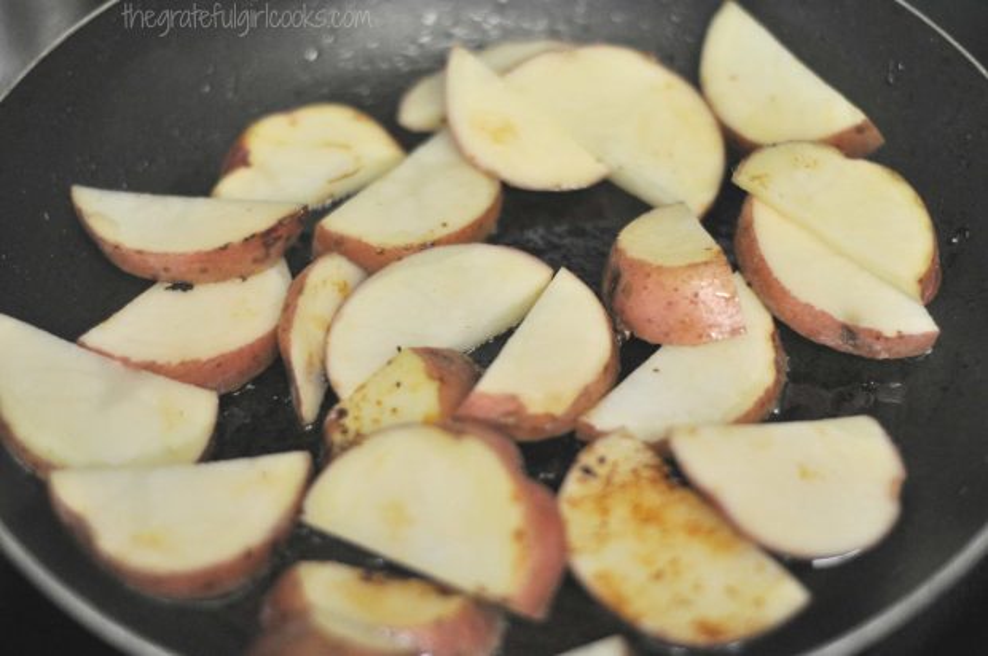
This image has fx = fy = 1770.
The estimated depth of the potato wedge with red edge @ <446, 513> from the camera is 0.339 meters.
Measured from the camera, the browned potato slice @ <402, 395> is 0.363 meters away.
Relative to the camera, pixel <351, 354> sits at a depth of 0.379 meters.
